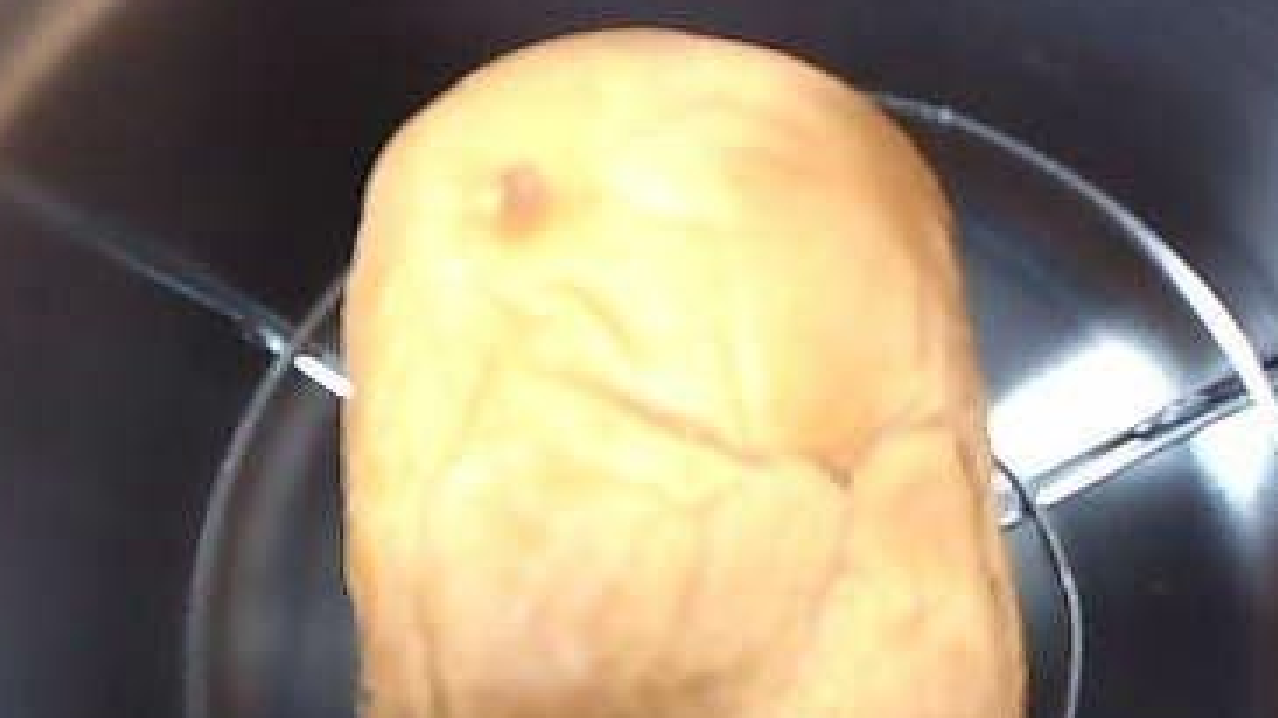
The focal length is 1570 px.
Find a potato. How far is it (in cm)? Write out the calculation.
Pixel: (681, 639)
Opposite edges: (363, 679), (1019, 623)
Size in the image = √((1019 - 363)² + (679 - 623)²) = 658 px
True size ≈ 4.3 cm
Depth = focal length × true size / size in the image = 1570 × 4.3 / 658 = 10.3 cm
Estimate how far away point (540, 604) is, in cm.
9.5
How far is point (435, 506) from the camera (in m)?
0.099
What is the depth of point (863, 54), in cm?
14.7
